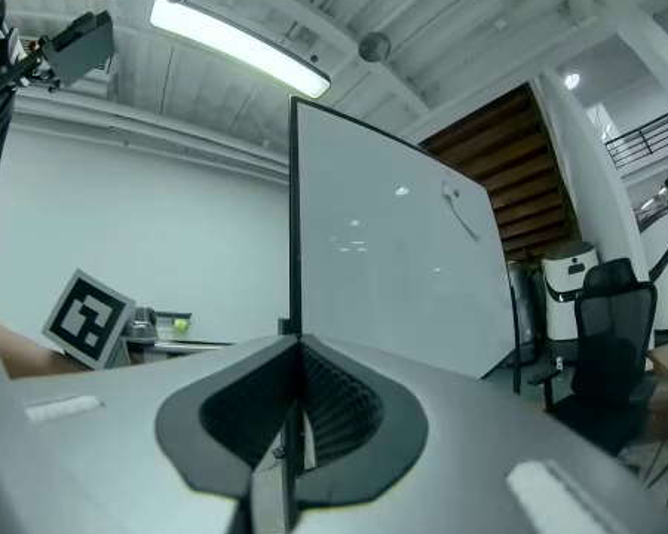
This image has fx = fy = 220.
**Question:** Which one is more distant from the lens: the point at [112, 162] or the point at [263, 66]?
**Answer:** The point at [112, 162].

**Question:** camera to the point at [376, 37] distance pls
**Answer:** 87 centimetres.

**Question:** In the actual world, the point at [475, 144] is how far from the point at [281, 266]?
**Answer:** 246 centimetres.

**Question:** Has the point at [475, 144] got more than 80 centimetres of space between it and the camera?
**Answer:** Yes.

